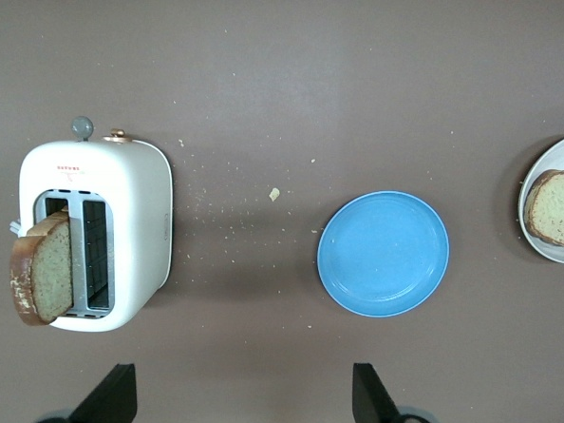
Query: From the fingertips, how far forward (along the gripper axis) is the white toaster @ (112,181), in cm? Tell me briefly.
Result: Around 23.8 centimetres forward.
Query: in the cam frame, jaws up or down toward the white toaster
Tell me briefly.
Result: Nudge it up.
Query: What is the lateral distance, with direction, from the gripper tips to the white toaster, in cm? Tell me briefly.
Result: 15.8 centimetres to the left or so.
Query: Is the slice @ (41,257) left or right of the robot hand? Tell me briefly.
Result: I'd say left.
Query: By how much should the gripper move forward to bring its tips level with the slice @ (41,257), in cm? Tell me briefly.
Result: Close to 19.8 centimetres.
